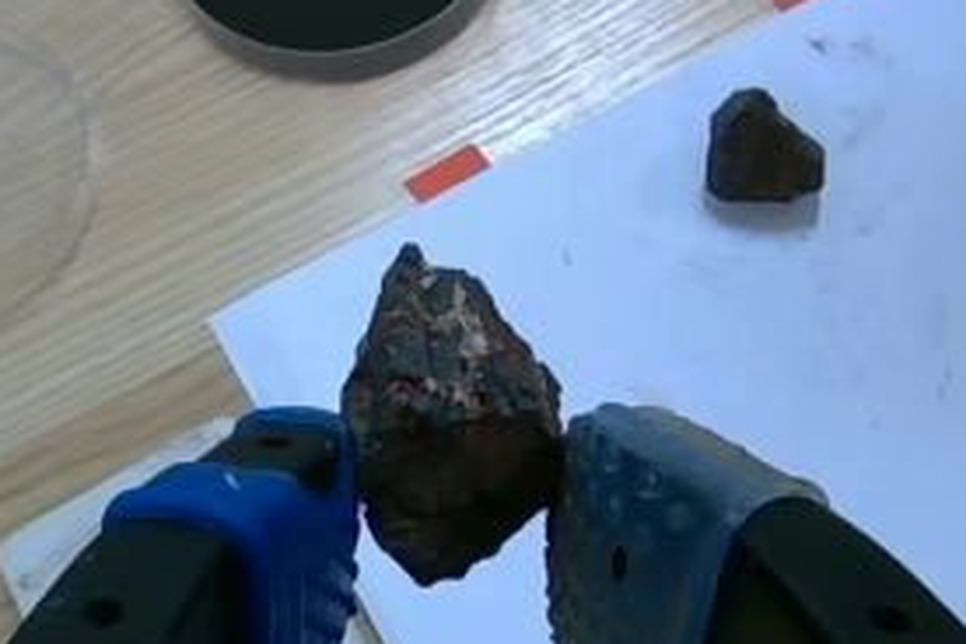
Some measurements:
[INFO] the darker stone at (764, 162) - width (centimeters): 2.4
